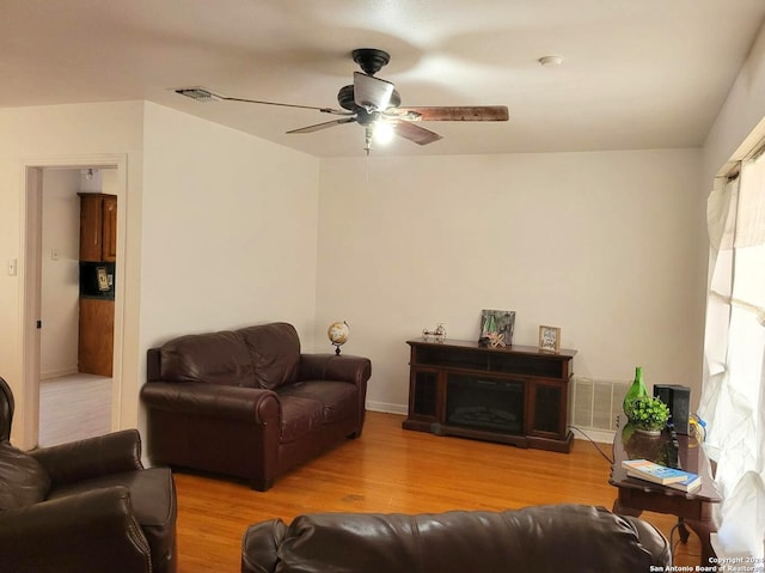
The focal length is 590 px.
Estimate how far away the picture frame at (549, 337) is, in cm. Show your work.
Edge pixels: (550, 326), (550, 351)
Real span ~ 22.7 cm
Span in the image = 351 - 326 = 25 px
Depth = focal length * real span / span in the image = 590 * 22.7 / 25 = 535.7 cm
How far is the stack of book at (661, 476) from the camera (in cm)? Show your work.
Edge pixels: (621, 463), (701, 486)
Real span ~ 32.3 cm
Span in the image = sqrt((701 - 621)**2 + (486 - 463)**2) = 83 px
Depth = focal length * real span / span in the image = 590 * 32.3 / 83 = 229.6 cm
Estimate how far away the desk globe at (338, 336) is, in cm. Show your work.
Edge pixels: (338, 321), (338, 355)
Real span ~ 31.2 cm
Span in the image = 355 - 321 = 34 px
Depth = focal length * real span / span in the image = 590 * 31.2 / 34 = 541.4 cm
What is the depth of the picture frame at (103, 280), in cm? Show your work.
Edge pixels: (102, 266), (105, 291)
Real span ~ 30.2 cm
Span in the image = sqrt((105 - 102)**2 + (291 - 266)**2) = 25 px
Depth = focal length * real span / span in the image = 590 * 30.2 / 25 = 712.7 cm
